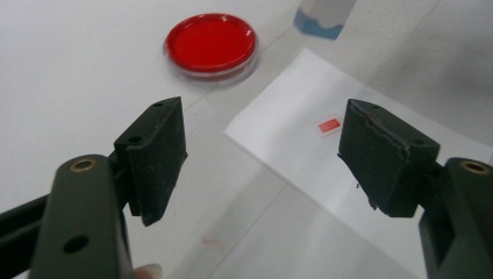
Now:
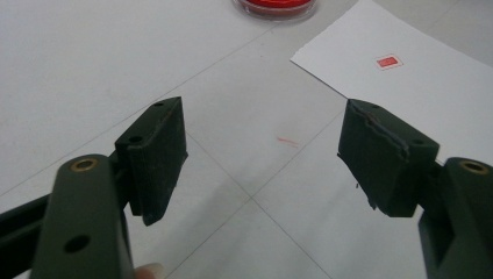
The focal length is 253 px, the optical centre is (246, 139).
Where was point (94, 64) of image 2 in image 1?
[3, 158]
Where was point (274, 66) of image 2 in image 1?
[206, 143]
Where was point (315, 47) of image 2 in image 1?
[252, 113]
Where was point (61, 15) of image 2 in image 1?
out of view
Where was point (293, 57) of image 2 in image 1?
[227, 129]
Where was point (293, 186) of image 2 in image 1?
out of view
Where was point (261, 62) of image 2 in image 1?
[191, 138]
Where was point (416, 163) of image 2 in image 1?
on the gripper
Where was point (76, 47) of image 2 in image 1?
out of view
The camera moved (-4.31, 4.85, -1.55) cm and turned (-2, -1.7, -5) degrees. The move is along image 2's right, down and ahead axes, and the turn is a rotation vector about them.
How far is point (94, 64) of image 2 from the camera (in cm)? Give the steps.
In image 1: (3, 158)
Lens distortion: small
With the camera's turn undone = (3, 158) rotated by (2, 1.7, 5) degrees = (17, 128)
Parallax in x = 17 − 94 = -77 px
Pixels from centre = 17 − 246 = -229 px
Depth = (focal length × move right − pixels from centre × move ahead) ÷ parallax = (253 × (-4.31) − (-229) × (-1.55)) ÷ (-77) = (-1090.43 − 354.95) ÷ (-77) = -1445.38 ÷ (-77) = 18.8 cm
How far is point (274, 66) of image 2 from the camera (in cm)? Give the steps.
In image 1: (206, 143)
Lens distortion: small
With the camera's turn undone = (206, 143) rotated by (2, 1.7, 5) degrees = (214, 131)
Parallax in y = 131 − 66 = 65 px
Pixels from centre = 131 − 139 = -8 px
Depth = (focal length × move down − pixels from centre × move ahead) ÷ parallax = (253 × 4.85 − (-8) × (-1.55)) ÷ 65 = (1227.05 − 12.4) ÷ 65 = 1214.65 ÷ 65 = 18.7 cm
